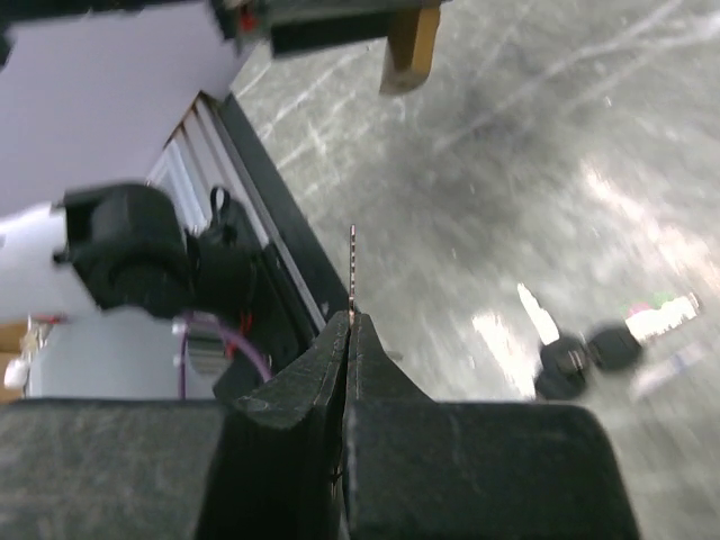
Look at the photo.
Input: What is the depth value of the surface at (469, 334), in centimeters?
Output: 26.7 cm.
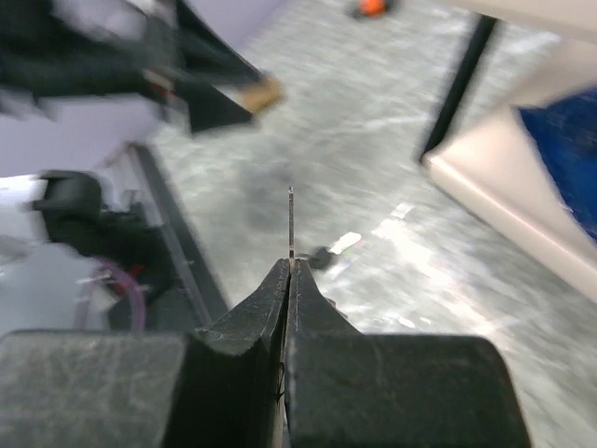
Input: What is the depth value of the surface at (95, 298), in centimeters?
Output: 53.1 cm.
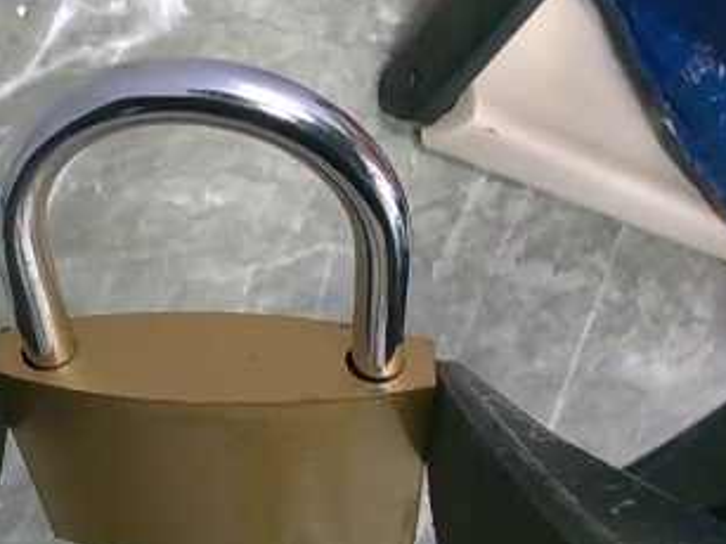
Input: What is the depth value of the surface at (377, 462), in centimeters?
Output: 13.8 cm.
